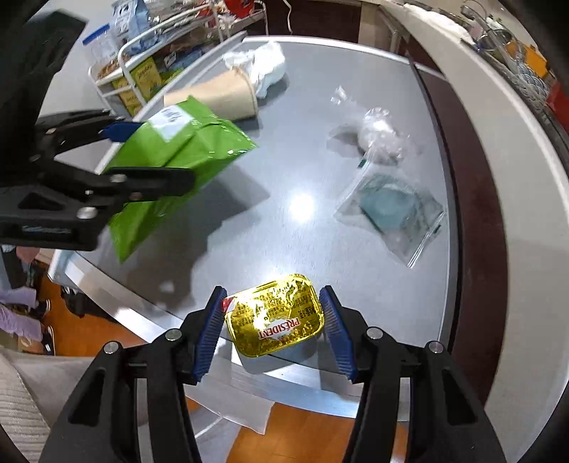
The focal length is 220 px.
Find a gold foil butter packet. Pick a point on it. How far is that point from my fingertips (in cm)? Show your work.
Where the fingertips would meet: pixel (276, 300), depth ≈ 12.9 cm
Gold foil butter packet: pixel (275, 315), depth ≈ 10.7 cm
Forward = object depth - fingertip depth = 10.7 - 12.9 = -2.2 cm
Right of the fingertips ≈ -0.1 cm
Down from the fingertips ≈ 0.2 cm
Straight-line distance = sqrt(forward^2 + right^2 + down^2) = sqrt((-2.2)^2 + (-0.1)^2 + 0.2^2) = 2.2 cm
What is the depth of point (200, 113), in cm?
13.0
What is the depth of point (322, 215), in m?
0.16
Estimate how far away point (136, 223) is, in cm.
11.5
